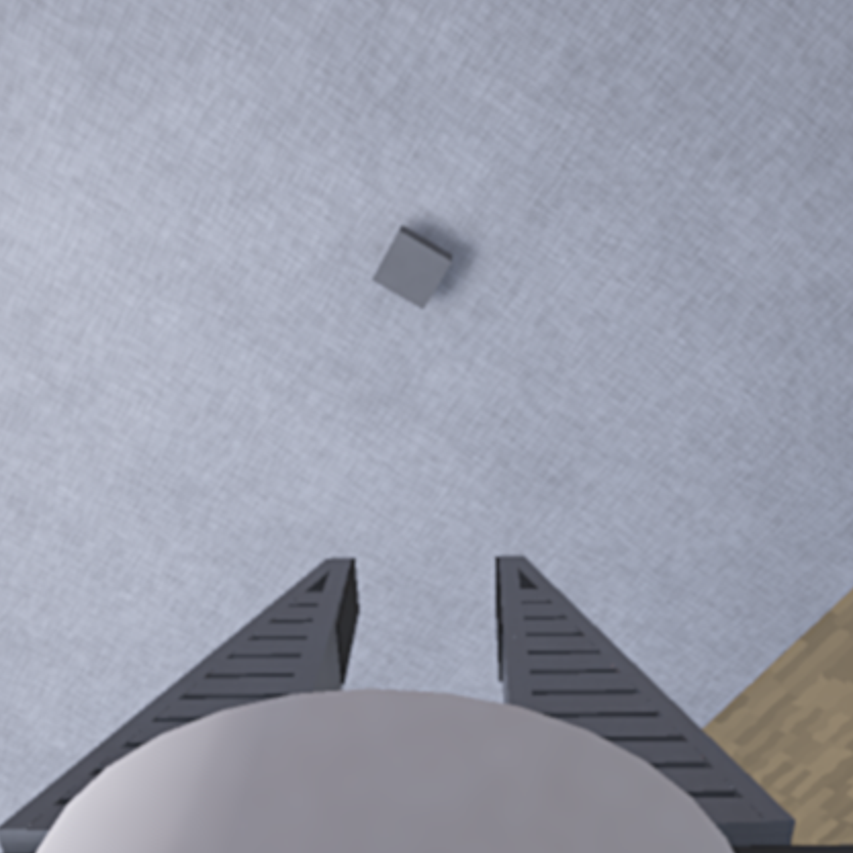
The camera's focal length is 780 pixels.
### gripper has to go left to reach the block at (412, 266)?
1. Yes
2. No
1

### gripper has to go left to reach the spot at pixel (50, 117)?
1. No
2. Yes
2

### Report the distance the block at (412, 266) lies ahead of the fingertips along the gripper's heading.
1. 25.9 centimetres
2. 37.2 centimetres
1

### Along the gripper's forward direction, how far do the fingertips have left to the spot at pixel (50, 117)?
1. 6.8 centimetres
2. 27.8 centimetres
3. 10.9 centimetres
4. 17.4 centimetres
2

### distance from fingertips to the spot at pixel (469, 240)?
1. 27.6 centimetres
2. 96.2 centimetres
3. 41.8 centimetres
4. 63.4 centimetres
1

